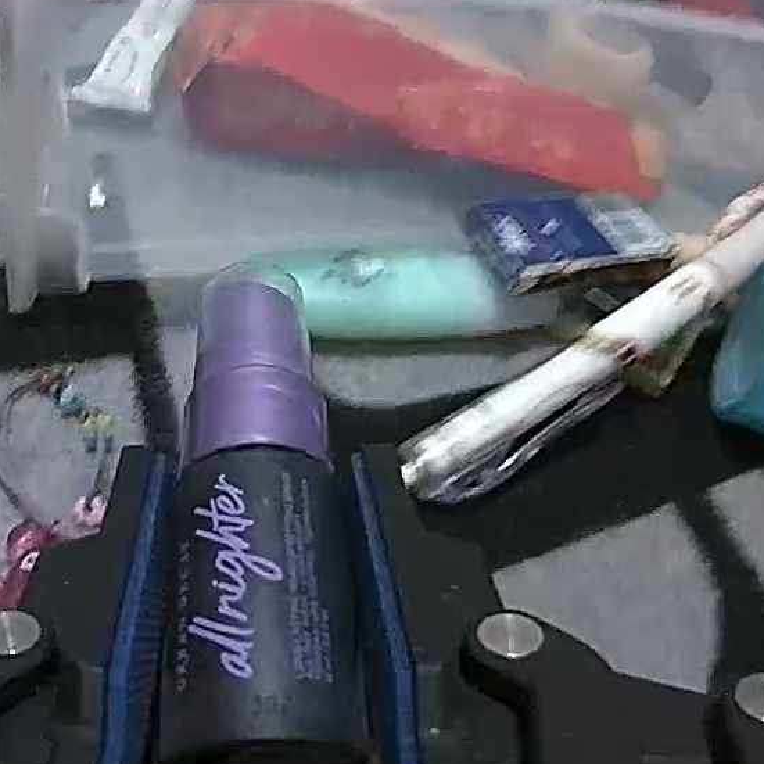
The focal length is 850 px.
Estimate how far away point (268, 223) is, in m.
0.184
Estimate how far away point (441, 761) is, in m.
0.064
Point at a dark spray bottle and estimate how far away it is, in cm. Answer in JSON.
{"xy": [254, 585], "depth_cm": 9.6}
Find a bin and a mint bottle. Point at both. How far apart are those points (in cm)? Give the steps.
Bin: pixel (40, 139), depth: about 15.2 cm
Mint bottle: pixel (401, 284), depth: about 17.9 cm
Gap in the image plane: about 7.5 cm
Depth gap = 17.9 - 15.2 = 2.7 cm
Total distance = sqrt(gap in the image plane^2 + depth gap^2) = sqrt(7.5^2 + 2.7^2) = 8.0 cm
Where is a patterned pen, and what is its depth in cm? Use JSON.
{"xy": [595, 357], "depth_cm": 16.1}
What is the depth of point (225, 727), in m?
0.082
